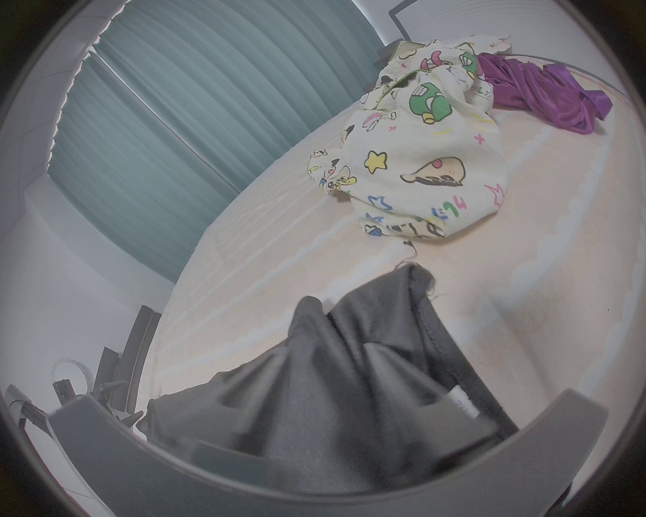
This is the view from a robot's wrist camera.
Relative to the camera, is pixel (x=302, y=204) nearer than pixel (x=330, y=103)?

yes

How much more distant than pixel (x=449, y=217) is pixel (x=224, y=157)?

109.9 centimetres

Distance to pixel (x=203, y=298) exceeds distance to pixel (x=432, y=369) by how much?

27.9 centimetres

